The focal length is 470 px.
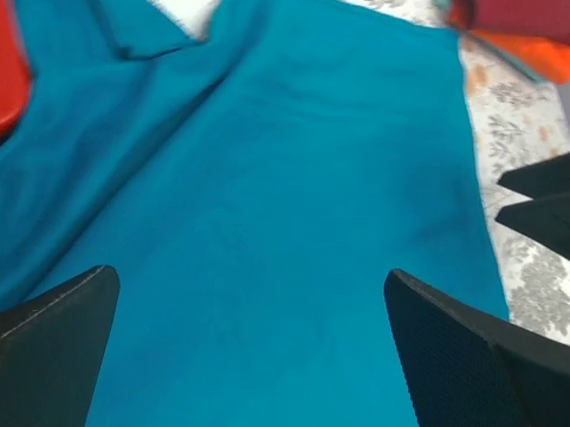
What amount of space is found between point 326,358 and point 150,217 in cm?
15.9

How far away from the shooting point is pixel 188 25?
316mm

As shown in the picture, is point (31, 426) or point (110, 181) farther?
point (110, 181)

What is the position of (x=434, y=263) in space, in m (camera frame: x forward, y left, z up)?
(0.426, -0.134, -0.045)

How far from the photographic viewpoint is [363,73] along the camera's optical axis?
0.418 metres

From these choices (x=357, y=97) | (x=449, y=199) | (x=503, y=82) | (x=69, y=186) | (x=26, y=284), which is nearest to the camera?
(x=26, y=284)

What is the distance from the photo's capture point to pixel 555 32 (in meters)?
0.556

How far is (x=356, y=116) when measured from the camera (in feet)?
1.314

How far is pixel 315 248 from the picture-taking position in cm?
34.1

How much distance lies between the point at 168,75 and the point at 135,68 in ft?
0.074

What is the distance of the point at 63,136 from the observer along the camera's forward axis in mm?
242

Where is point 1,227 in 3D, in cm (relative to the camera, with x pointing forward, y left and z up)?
(21.6, 13.8, -0.7)

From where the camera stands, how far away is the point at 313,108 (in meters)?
0.371

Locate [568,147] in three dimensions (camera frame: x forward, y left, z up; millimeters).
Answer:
(671, -394, 92)

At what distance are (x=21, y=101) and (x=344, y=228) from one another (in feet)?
0.825

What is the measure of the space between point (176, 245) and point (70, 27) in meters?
0.138

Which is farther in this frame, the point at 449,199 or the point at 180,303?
the point at 449,199

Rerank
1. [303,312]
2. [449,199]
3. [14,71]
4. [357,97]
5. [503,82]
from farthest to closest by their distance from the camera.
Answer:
1. [503,82]
2. [449,199]
3. [357,97]
4. [303,312]
5. [14,71]

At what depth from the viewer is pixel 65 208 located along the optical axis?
0.765 ft

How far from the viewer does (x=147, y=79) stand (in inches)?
10.94

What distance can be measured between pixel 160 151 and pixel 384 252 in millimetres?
204

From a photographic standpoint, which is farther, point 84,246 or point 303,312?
point 303,312

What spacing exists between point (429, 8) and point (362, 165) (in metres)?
0.243
